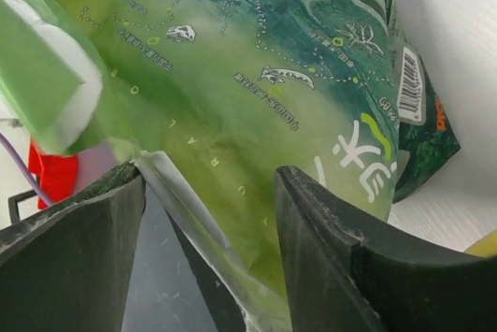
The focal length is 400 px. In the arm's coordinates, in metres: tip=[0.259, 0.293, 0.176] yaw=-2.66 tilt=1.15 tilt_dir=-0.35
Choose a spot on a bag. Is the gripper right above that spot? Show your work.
Bag: pixel (221, 57)
Spot straight below the gripper: (249, 159)
Gap right in the picture: about -0.031 m
Gap up in the picture: about 0.041 m
Picture right, in the arm's axes = (cos(yaw), sin(yaw)) = (cos(-2.66), sin(-2.66)) = (-0.886, -0.463)
Picture up, in the arm's axes = (-sin(yaw), cos(yaw)) = (0.463, -0.886)
Move = gap right * picture right + gap up * picture up = -0.031 * (-0.886, -0.463) + 0.041 * (0.463, -0.886) = (0.046, -0.022) m
Target = tip + move = (0.259, 0.293) + (0.046, -0.022) = (0.305, 0.271) m
Distance to move = sqrt(0.046^2 + (-0.022)^2) = 0.051 m
Lined up (within 0.02 m)? 0.051 >= 0.02, so no
